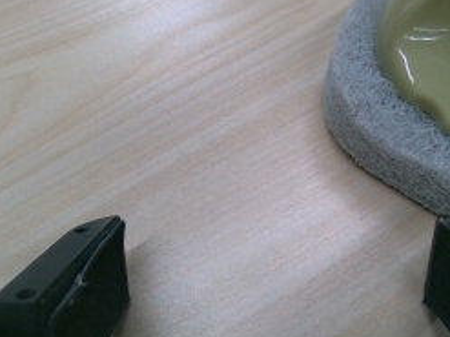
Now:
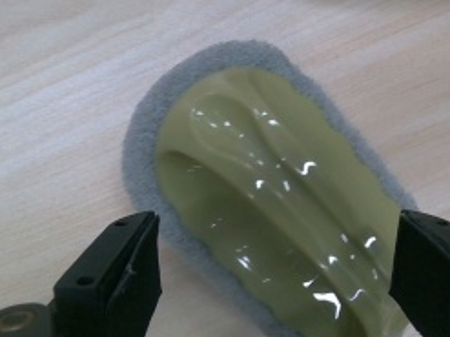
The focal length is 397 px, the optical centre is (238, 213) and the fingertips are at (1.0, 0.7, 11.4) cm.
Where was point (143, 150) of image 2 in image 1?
[364, 56]
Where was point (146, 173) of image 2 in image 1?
[379, 77]
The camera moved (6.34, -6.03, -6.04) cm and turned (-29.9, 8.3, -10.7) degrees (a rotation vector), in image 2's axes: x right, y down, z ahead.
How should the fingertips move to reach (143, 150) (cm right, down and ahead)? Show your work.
Match in image 1: (364, 56)
Lens distortion: small
With the camera's turn undone = (364, 56) rotated by (29.9, -8.3, 10.7) degrees = (404, -224)
Parallax in y = -224 - 150 = -374 px
Pixels from centre = -224 - 213 = -437 px
Depth = (focal length · move down - pixels from centre · move ahead) / parallax = (397 · (-6.03) - (-437) · (-6.04)) / (-374) = (-2393.91 - 2639.48) / (-374) = -5033.39 / (-374) = 13.5 cm
Right of the camera = (x - centre x) · depth / focal length = (143 - 238) · 13.5 / 397 = -3.2 cm
Down from the camera = (y - centre y) · depth / focal length = (150 - 213) · 13.5 / 397 = -2.1 cm
From the fingertips = (right, down, depth) - fingertips = (-3.2, -2.1, 13.5) - (1.0, 0.7, 11.4) = (-4.2, -2.8, 2.1) cm
If I closed now, would that point be between the fingertips? no
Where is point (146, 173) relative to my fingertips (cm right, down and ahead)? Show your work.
Match in image 1: (379, 77)
Lens distortion: small
With the camera's turn undone = (379, 77) rotated by (29.9, -8.3, 10.7) degrees = (410, -179)
Parallax in y = -179 - 173 = -352 px
Pixels from centre = -179 - 213 = -392 px
Depth = (focal length · move down - pixels from centre · move ahead) / parallax = (397 · (-6.03) - (-392) · (-6.04)) / (-352) = (-2393.91 - 2367.68) / (-352) = -4761.59 / (-352) = 13.5 cm
Right of the camera = (x - centre x) · depth / focal length = (146 - 238) · 13.5 / 397 = -3.1 cm
Down from the camera = (y - centre y) · depth / focal length = (173 - 213) · 13.5 / 397 = -1.4 cm
From the fingertips = (right, down, depth) - fingertips = (-3.1, -1.4, 13.5) - (1.0, 0.7, 11.4) = (-4.1, -2.1, 2.1) cm
If I closed now, would that point be between the fingertips? no
